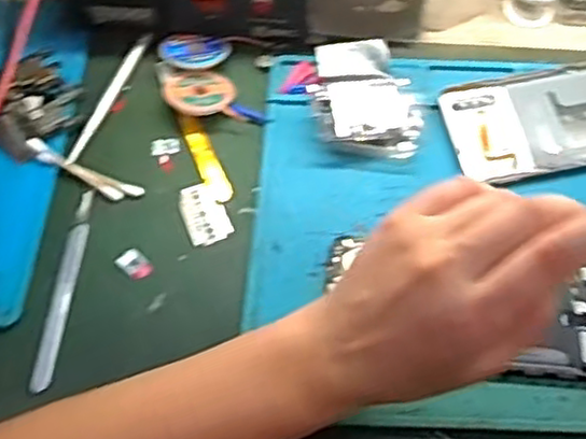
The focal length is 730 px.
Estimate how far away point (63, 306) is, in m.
0.413
